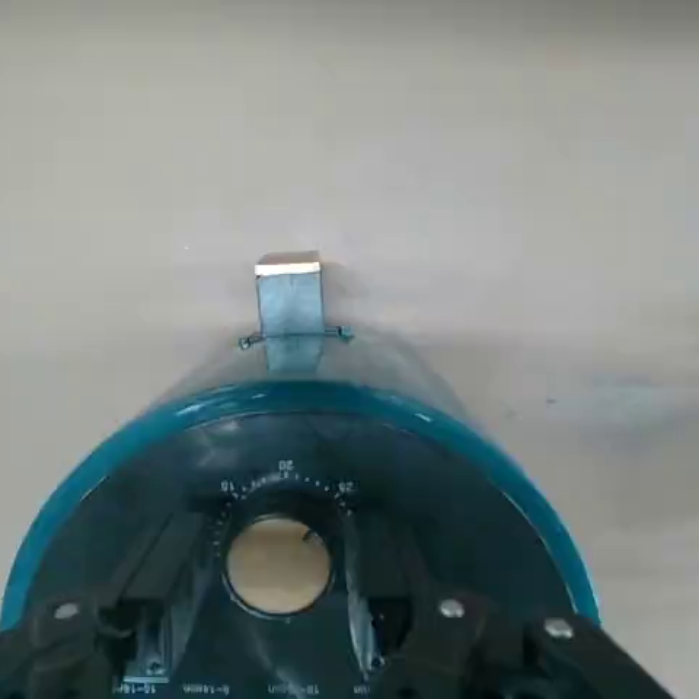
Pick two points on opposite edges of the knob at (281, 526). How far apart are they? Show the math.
Real span ≈ 4.1 cm
Endpoints: (277, 616), (284, 477)
Span in the image = sqrt((284 - 277)^2 + (616 - 477)^2) = 139 px
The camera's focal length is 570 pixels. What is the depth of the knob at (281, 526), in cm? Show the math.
Depth = focal length * real span / span in the image = 570 * 4.1 / 139 = 16.8 cm
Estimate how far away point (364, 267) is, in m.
0.432
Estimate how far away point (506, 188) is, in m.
0.423
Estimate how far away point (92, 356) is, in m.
0.446
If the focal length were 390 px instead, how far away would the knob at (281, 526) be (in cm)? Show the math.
Depth = focal length * real span / span in the image = 390 * 4.1 / 139 = 11.5 cm
